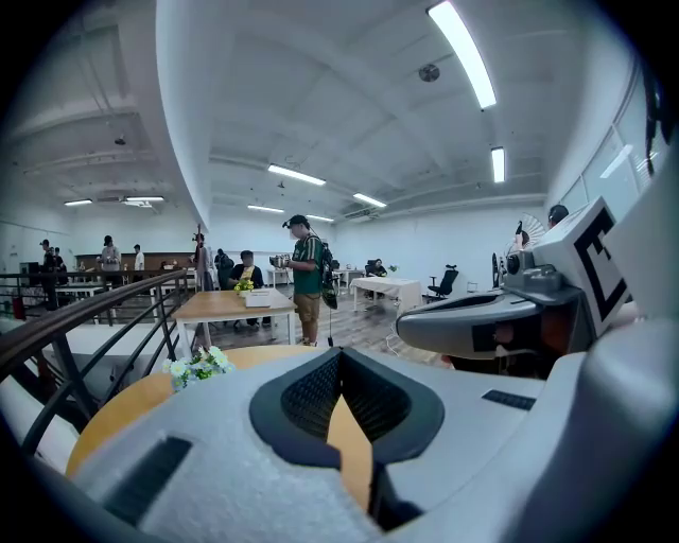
1. Out of the spot at pixel (223, 224) and the spot at pixel (341, 336), which one is the farther away?
The spot at pixel (223, 224)
2. Please tell me whether the spot at pixel (380, 122) or the spot at pixel (219, 342) is farther from the camera.
The spot at pixel (380, 122)
3. Order the spot at pixel (264, 228) and the spot at pixel (473, 187) by distance to the camera: which is closest?
The spot at pixel (473, 187)
4. distance from camera to the spot at pixel (440, 276) (cm)? Roughly is fine.
About 423cm
